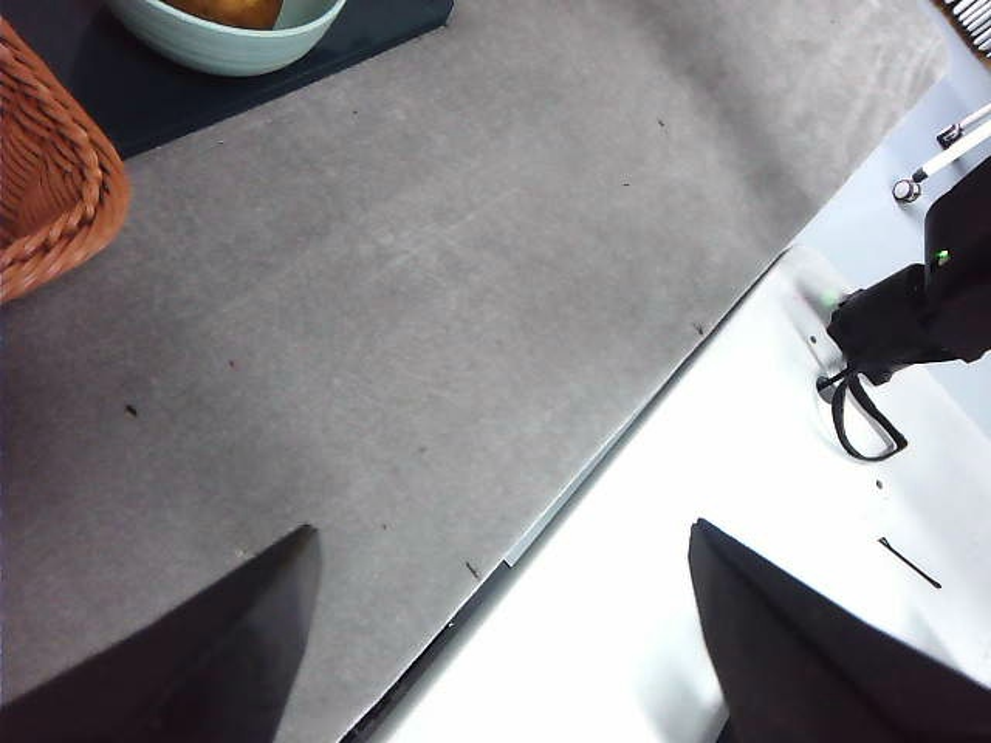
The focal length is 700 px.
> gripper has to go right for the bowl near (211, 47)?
No
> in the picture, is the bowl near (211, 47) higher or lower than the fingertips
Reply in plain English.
In the picture, the bowl near (211, 47) appears higher than the fingertips.
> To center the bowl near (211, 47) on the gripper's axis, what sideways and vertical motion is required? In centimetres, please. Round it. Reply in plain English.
Go 13 centimeters to the left and 10 centimeters up.
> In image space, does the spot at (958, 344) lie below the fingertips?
No.
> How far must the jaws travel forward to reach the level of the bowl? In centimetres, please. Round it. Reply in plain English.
I'd say 25 centimeters.
